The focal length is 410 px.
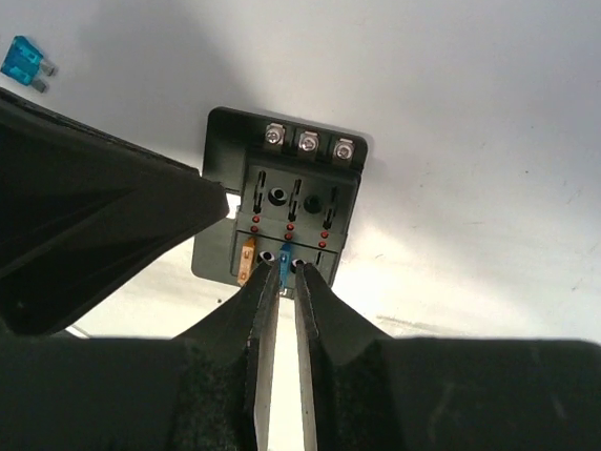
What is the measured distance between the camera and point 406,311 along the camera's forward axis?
21.0cm

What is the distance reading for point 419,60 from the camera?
16.5cm

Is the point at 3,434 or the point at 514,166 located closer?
the point at 3,434

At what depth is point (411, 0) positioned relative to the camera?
0.517ft

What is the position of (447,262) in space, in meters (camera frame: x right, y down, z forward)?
(0.070, 0.018, 0.197)

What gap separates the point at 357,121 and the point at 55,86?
0.461 feet

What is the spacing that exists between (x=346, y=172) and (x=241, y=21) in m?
0.076

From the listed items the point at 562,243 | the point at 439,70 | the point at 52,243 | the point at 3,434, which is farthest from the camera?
the point at 562,243

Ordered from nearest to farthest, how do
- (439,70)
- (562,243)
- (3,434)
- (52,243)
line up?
(3,434), (52,243), (439,70), (562,243)

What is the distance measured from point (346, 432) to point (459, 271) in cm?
16.1

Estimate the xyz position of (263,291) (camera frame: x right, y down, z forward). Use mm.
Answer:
(-10, 18, 110)

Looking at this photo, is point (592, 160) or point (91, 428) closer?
point (91, 428)

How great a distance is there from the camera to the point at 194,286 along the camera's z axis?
22.1 cm

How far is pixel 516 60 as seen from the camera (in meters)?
0.162

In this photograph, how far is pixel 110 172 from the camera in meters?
0.120

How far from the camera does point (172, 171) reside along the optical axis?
135mm

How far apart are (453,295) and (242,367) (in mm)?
163

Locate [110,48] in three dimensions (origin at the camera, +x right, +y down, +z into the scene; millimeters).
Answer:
(-83, -78, 178)

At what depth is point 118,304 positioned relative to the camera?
233 mm

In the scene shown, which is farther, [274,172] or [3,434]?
[274,172]

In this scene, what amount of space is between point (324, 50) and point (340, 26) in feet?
0.037

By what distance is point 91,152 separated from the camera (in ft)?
0.375

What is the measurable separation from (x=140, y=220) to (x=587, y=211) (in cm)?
18.4
